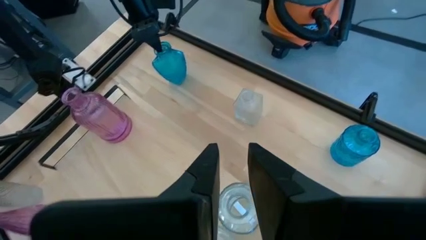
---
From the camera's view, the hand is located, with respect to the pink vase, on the right.
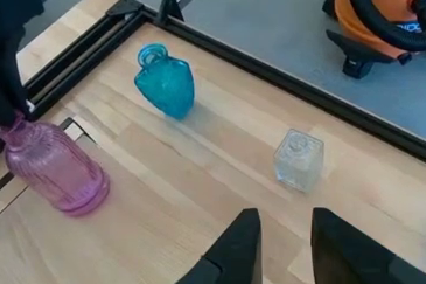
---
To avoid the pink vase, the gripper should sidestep right.
